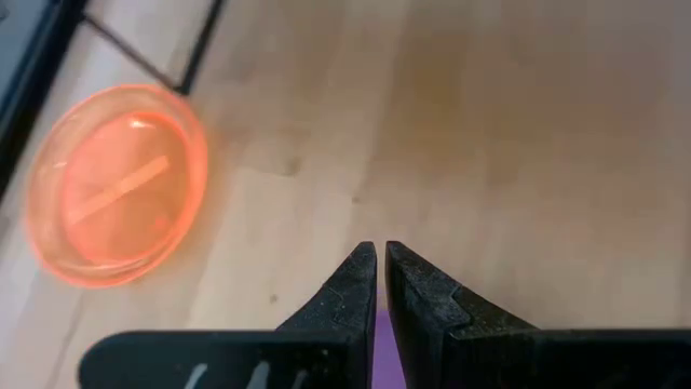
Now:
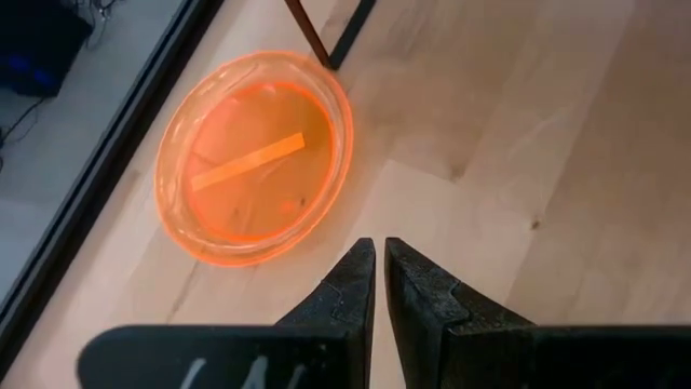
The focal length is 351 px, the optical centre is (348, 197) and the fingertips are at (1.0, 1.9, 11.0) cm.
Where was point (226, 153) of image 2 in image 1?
[95, 186]
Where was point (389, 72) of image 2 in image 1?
[232, 92]
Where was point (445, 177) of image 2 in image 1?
[285, 174]
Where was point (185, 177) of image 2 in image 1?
[59, 215]
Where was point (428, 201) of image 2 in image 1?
[275, 198]
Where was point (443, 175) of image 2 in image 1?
[284, 173]
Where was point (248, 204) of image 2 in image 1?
[123, 227]
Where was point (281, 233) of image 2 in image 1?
[156, 247]
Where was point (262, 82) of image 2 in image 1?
[120, 116]
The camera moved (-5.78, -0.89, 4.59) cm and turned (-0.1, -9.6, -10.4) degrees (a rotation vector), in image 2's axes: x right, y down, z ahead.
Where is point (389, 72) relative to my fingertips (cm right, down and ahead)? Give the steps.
Same point in image 1: (232, 92)
Lens distortion: small
Without the rotation = (232, 92) rotated by (0.1, 9.6, 10.4) degrees = (314, 82)
Shift in x = 314 − 389 = -75 px
Pixels from centre = 314 − 348 = -34 px
Depth = (focal length × move right − pixels from centre × move ahead) / shift = (351 × (-5.78) − (-34) × 4.59) / (-75) = (-2028.78 − (-156.06)) / (-75) = -1872.72 / (-75) = 25.0 cm
Right of the camera = (x − centre x) × depth / focal length = (389 − 348) × 25.0 / 351 = 2.9 cm
Down from the camera = (y − centre y) × depth / focal length = (72 − 197) × 25.0 / 351 = -8.9 cm
From the fingertips = (right, down, depth) − fingertips = (2.9, -8.9, 25.0) − (1.0, 1.9, 11.0) = (1.9, -10.8, 14.0) cm
Between the fingers? no
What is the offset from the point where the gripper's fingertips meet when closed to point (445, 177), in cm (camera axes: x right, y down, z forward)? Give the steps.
Same point in image 1: (285, 174)
Lens distortion: small
Without the rotation = (285, 174) rotated by (0.1, 9.6, 10.4) degrees = (349, 168)
Shift in x = 349 − 445 = -96 px
Pixels from centre = 349 − 348 = 1 px
Depth = (focal length × move right − pixels from centre × move ahead) / shift = (351 × (-5.78) − 1 × 4.59) / (-96) = (-2028.78 − 4.59) / (-96) = -2033.37 / (-96) = 21.2 cm
Right of the camera = (x − centre x) × depth / focal length = (445 − 348) × 21.2 / 351 = 5.9 cm
Down from the camera = (y − centre y) × depth / focal length = (177 − 197) × 21.2 / 351 = -1.2 cm
From the fingertips = (right, down, depth) − fingertips = (5.9, -1.2, 21.2) − (1.0, 1.9, 11.0) = (4.9, -3.1, 10.2) cm
Between the fingers? no
